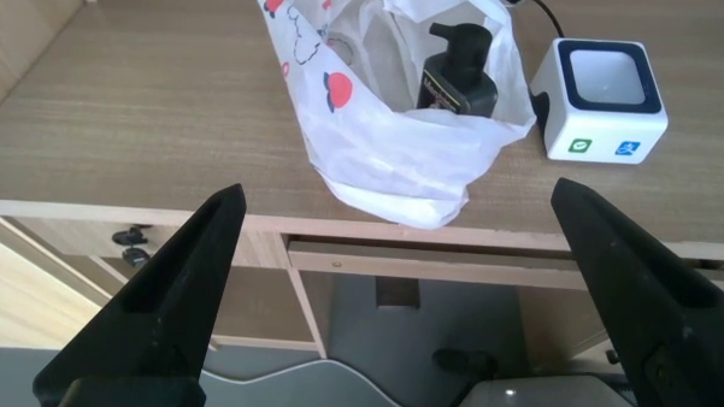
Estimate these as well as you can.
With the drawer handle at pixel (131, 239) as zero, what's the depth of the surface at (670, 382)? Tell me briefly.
Something like -33.0 centimetres.
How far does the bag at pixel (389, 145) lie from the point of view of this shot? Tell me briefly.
About 29.6 centimetres from the camera.
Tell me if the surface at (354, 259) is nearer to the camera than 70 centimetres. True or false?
True.
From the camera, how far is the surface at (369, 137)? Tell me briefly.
About 29.6 centimetres.
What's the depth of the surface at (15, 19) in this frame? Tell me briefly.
Approximately 45.7 centimetres.
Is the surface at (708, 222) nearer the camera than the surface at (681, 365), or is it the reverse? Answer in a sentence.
I'd say the surface at (681, 365).
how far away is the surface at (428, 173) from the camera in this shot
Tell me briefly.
31.1 centimetres or so.
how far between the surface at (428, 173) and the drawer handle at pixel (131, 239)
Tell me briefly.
Straight line: 31.0 centimetres.
